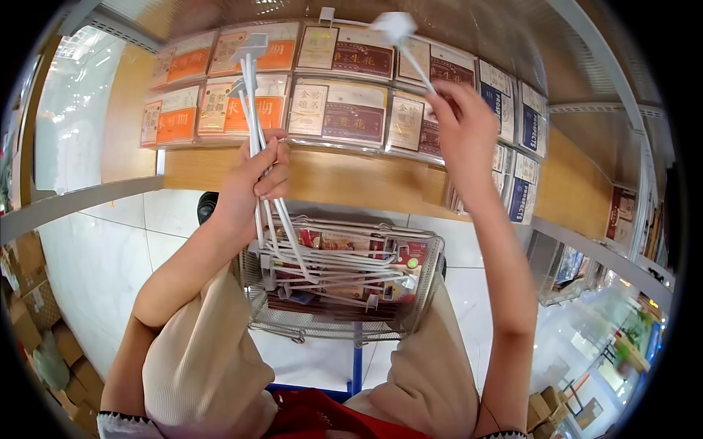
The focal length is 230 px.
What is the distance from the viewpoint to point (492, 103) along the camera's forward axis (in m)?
0.283

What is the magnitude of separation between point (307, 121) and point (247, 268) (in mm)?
285

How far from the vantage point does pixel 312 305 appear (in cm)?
44.8

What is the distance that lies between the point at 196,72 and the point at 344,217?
1.459ft

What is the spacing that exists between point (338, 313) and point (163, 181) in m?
0.494

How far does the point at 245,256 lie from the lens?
0.391 m

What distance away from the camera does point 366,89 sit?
0.967 ft

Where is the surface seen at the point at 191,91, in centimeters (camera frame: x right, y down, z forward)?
(-24.1, -21.0, 26.7)

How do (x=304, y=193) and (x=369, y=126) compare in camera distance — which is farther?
(x=304, y=193)

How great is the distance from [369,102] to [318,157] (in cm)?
14.9

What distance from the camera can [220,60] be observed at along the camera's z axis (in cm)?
25.8

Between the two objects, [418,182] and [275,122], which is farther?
[418,182]

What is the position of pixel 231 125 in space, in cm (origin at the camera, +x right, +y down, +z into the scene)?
(-16.2, -14.1, 29.1)

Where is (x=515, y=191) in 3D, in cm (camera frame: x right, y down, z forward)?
(34.6, -5.4, 33.7)

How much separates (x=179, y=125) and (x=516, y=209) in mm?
637

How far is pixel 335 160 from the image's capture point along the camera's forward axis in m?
0.407

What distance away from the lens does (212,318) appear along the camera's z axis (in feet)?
0.624

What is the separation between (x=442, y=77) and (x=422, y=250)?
31.4 centimetres

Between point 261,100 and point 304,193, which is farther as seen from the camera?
point 304,193

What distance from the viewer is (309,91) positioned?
296 millimetres

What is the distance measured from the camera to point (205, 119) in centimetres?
28.4
